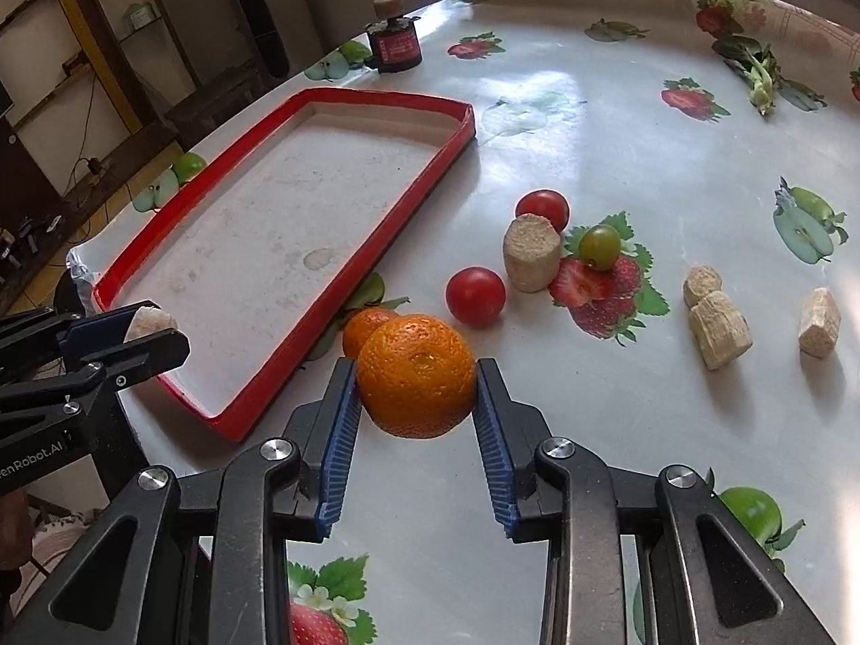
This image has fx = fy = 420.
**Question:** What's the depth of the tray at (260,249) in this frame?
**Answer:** 12.0 inches

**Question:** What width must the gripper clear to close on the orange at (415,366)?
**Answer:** 1.3 inches

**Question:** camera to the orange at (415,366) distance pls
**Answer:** 4.2 inches

